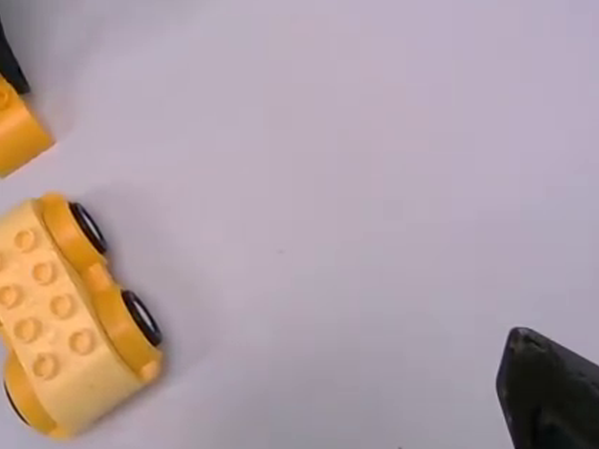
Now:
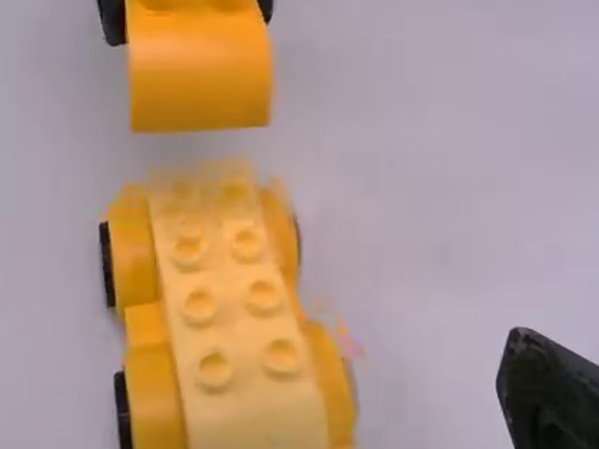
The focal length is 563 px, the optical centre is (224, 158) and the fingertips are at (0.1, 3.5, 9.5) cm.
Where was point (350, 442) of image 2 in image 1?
[153, 358]
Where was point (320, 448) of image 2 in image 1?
[122, 377]
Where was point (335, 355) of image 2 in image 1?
[124, 310]
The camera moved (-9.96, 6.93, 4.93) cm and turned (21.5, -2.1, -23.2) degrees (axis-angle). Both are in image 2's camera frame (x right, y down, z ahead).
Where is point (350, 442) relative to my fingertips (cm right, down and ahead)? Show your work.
Same point in image 1: (153, 358)
Lens distortion: small
Without the rotation = (153, 358) rotated by (-21.5, 2.1, 23.2) degrees = (22, 582)
Disparity in x = 22 − 350 = -328 px
Pixels from centre = 22 − 224 = -202 px
Depth = (focal length × move right − pixels from centre × move ahead) ÷ disparity = (563 × (-9.96) − (-202) × 4.93) ÷ (-328) = (-5607.48 − (-995.86)) ÷ (-328) = -4611.62 ÷ (-328) = 14.1 cm
Right of the camera = (x − centre x) × depth ÷ focal length = (350 − 224) × 14.1 ÷ 563 = 3.2 cm
Down from the camera = (y − centre y) × depth ÷ focal length = (442 − 158) × 14.1 ÷ 563 = 7.1 cm
From the fingertips = (right, down, depth) − fingertips = (3.2, 7.1, 14.1) − (0.1, 3.5, 9.5) = (3.1, 3.6, 4.6) cm
Between the fingers? no
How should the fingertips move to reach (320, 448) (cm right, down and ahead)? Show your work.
Same point in image 1: (122, 377)
Lens distortion: small
Without the rotation = (122, 377) rotated by (-21.5, 2.1, 23.2) degrees = (-23, 591)
Disparity in x = -23 − 320 = -343 px
Pixels from centre = -23 − 224 = -247 px
Depth = (focal length × move right − pixels from centre × move ahead) ÷ disparity = (563 × (-9.96) − (-247) × 4.93) ÷ (-343) = (-5607.48 − (-1217.71)) ÷ (-343) = -4389.77 ÷ (-343) = 12.8 cm
Right of the camera = (x − centre x) × depth ÷ focal length = (320 − 224) × 12.8 ÷ 563 = 2.2 cm
Down from the camera = (y − centre y) × depth ÷ focal length = (448 − 158) × 12.8 ÷ 563 = 6.6 cm
From the fingertips = (right, down, depth) − fingertips = (2.2, 6.6, 12.8) − (0.1, 3.5, 9.5) = (2.1, 3.1, 3.3) cm
Between the fingers? no
